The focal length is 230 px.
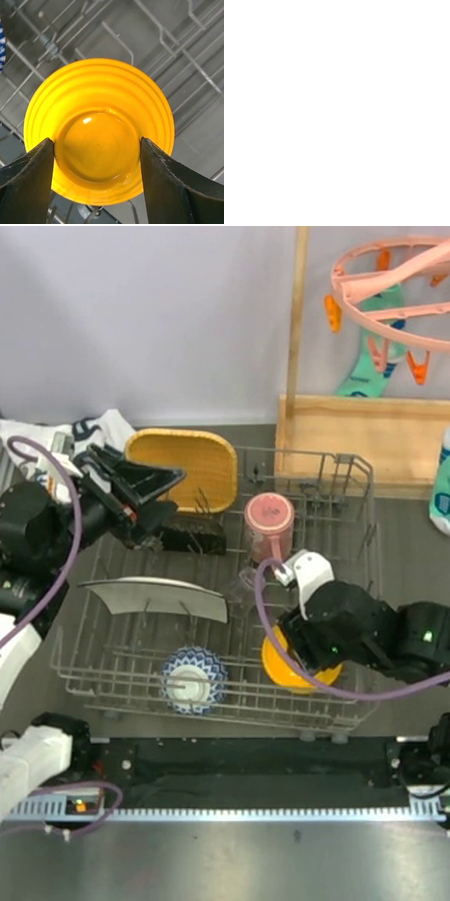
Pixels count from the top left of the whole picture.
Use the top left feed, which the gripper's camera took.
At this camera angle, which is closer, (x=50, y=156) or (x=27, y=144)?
(x=50, y=156)

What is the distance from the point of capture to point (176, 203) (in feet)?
0.254

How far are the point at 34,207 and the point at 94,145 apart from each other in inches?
2.21

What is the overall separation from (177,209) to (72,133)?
0.083 metres

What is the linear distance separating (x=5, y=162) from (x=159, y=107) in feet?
0.798

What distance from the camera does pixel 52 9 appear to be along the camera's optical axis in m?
0.289

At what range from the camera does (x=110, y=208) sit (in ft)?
1.050

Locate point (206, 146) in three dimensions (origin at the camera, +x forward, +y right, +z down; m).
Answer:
(0.311, 0.129, 0.046)

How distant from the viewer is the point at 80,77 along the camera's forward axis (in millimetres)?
150

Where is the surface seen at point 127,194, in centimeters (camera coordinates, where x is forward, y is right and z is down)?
(16.0, 1.1, 5.8)

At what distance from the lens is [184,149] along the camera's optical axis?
31.1 centimetres

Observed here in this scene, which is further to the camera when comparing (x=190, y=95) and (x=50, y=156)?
(x=190, y=95)

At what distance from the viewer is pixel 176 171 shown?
0.093 m

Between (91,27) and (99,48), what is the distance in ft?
0.094

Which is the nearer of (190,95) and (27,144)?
(27,144)

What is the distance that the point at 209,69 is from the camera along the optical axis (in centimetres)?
30.0

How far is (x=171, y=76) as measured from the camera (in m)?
0.301
